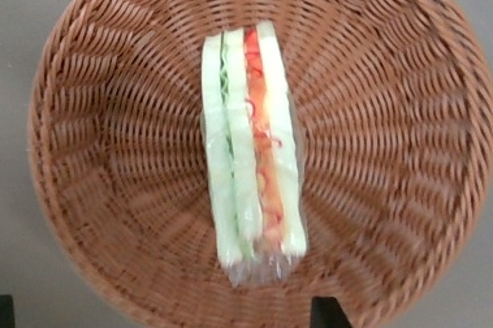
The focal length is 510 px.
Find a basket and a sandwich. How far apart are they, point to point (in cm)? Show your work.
Basket: pixel (109, 160), depth ≈ 37.6 cm
Sandwich: pixel (254, 155), depth ≈ 27.2 cm
Difference in the image plane ≈ 9.7 cm
Depth difference = 37.6 - 27.2 = 10.4 cm
Total distance = √(difference in the image plane² + depth difference²) = √(9.7² + 10.4²) = 14.2 cm
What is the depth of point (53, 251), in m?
0.407
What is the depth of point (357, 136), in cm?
34.5
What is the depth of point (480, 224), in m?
0.377
